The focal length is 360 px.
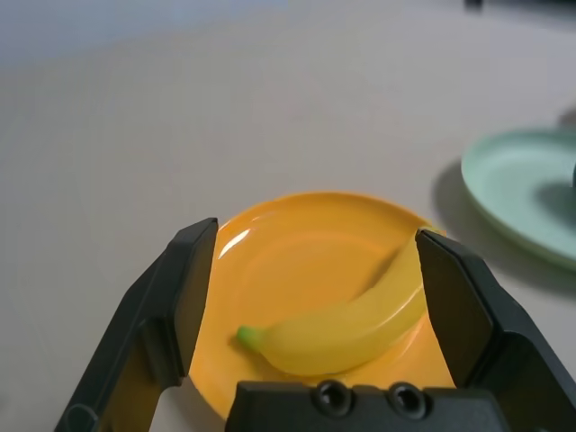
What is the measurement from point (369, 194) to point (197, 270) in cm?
22.8

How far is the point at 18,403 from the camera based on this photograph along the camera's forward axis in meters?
0.207

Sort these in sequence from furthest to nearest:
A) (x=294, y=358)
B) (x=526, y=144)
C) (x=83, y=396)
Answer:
1. (x=526, y=144)
2. (x=294, y=358)
3. (x=83, y=396)

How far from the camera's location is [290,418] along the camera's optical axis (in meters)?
0.057

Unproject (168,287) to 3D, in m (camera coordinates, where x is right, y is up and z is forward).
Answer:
(-0.029, -0.017, 0.086)

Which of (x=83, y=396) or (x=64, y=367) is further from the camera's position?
(x=64, y=367)

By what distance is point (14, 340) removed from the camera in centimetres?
23.8

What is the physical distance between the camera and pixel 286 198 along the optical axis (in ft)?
0.964

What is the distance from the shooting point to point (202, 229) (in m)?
0.111

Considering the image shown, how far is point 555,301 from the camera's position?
0.220 meters

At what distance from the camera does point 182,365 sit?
0.287 feet

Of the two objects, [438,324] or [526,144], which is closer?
[438,324]

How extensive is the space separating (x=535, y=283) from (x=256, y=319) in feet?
0.605

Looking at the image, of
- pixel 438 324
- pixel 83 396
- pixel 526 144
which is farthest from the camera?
pixel 526 144

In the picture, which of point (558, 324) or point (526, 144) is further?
point (526, 144)

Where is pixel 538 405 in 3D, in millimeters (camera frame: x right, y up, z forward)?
(51, -38, 72)

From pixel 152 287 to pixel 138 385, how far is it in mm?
22

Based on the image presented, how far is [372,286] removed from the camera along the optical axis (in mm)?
241

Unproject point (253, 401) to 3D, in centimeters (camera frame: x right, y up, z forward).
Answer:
(-0.6, -3.1, 6.0)

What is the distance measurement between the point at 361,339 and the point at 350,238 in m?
0.091

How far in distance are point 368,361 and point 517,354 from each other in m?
0.139

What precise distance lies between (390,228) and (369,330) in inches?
3.82

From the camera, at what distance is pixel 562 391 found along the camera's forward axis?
67 millimetres
